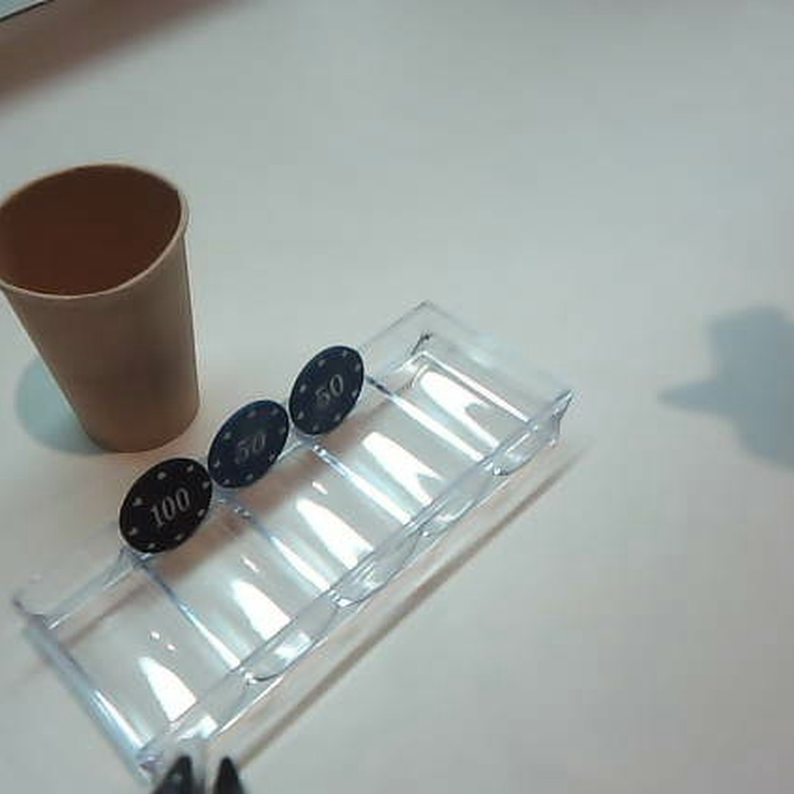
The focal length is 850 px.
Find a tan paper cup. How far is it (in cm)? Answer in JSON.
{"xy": [83, 248], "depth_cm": 32.8}
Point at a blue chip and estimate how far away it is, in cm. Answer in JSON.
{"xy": [244, 448], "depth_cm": 31.7}
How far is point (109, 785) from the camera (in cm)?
26.6
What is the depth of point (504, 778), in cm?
25.7
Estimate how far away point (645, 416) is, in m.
0.340
